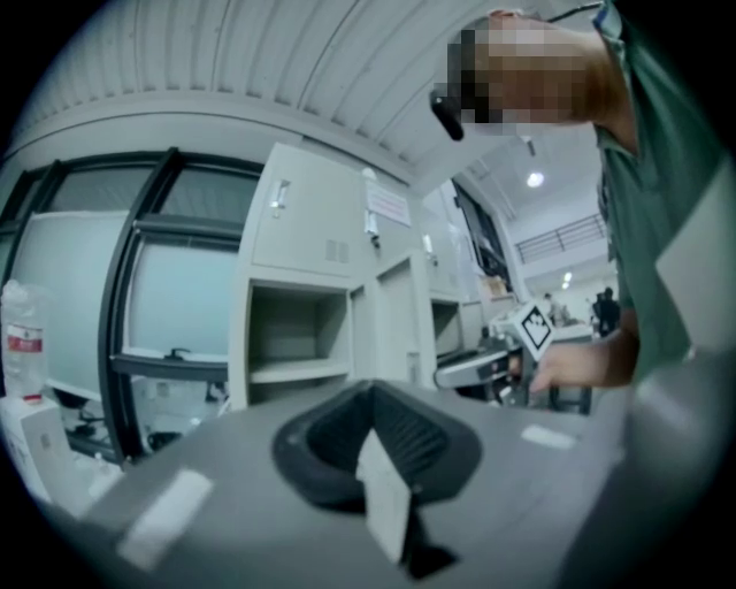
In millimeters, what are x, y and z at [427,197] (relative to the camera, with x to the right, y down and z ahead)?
(677, -1135, 1824)

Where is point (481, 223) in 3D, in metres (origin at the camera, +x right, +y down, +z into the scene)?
(3.089, -1.939, 4.111)

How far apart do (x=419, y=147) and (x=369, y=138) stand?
490 millimetres

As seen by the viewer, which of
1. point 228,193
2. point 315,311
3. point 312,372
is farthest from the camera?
point 228,193

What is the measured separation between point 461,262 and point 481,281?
512 millimetres

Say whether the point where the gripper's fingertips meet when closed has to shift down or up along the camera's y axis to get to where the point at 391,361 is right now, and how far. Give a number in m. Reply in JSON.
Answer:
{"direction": "down", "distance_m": 0.077}

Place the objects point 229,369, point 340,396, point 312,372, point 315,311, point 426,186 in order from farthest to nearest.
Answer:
1. point 426,186
2. point 315,311
3. point 312,372
4. point 229,369
5. point 340,396

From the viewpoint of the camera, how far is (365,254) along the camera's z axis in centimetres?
51.1

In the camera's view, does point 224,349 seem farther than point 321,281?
Yes

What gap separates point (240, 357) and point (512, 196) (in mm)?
7175

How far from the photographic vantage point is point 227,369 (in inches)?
28.51

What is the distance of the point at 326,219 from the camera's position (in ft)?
1.520

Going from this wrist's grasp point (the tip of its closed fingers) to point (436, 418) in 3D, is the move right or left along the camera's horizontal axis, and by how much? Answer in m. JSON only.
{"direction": "right", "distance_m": 0.019}

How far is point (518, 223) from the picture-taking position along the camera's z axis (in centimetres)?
482.0

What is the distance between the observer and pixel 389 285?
0.349 meters

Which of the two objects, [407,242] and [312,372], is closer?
[312,372]

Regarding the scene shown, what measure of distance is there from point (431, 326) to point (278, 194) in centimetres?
48.6

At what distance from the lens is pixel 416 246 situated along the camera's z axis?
0.668 m

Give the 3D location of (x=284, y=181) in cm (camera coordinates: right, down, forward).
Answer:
(-24.3, -32.2, 41.4)

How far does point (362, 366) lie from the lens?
0.390 meters

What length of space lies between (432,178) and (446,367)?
5.941 feet

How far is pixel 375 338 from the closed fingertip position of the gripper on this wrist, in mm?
238

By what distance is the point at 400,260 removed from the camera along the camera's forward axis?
1.015ft

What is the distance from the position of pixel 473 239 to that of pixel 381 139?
2650 mm

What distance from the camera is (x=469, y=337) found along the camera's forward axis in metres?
0.729

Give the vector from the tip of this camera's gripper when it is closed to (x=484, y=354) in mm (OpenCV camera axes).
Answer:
(158, 35, 105)
